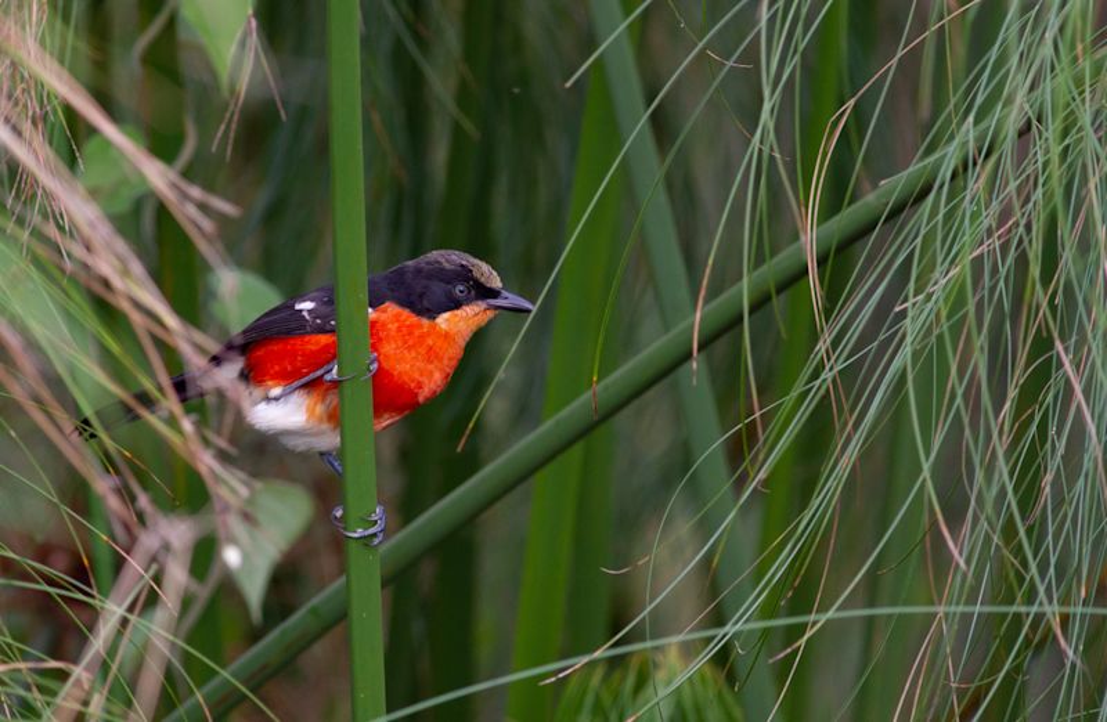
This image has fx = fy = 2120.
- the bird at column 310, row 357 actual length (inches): 7
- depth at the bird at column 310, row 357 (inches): 31
